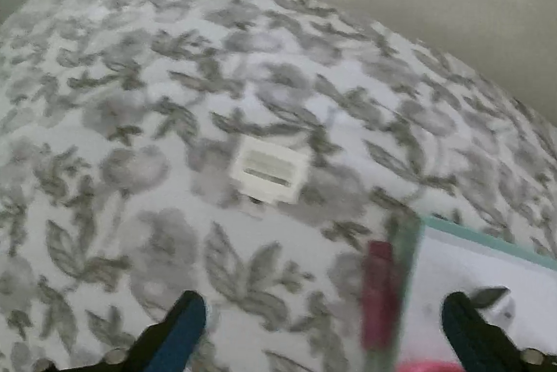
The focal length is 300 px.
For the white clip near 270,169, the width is 5.6 cm.
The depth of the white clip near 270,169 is 20.6 cm.
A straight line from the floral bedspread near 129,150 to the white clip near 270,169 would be 13.1 cm long.
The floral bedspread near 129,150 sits 21.4 cm from the camera.
